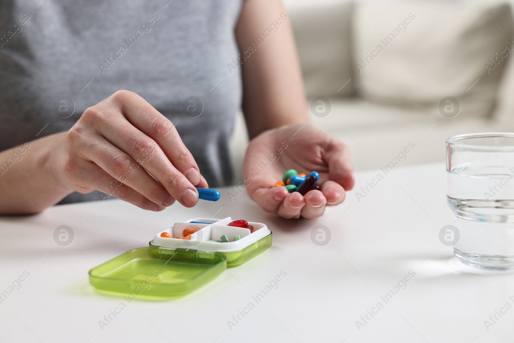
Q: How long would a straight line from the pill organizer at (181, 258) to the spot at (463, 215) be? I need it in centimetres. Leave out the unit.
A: 18.5
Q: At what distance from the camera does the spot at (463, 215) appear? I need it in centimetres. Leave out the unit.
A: 43.7
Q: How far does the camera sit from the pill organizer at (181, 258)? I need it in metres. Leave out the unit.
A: 0.441
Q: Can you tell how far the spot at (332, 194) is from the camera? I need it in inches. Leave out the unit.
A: 19.9
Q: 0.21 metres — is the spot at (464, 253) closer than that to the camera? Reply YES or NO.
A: NO.
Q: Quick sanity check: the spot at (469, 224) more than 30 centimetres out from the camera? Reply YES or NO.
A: YES.
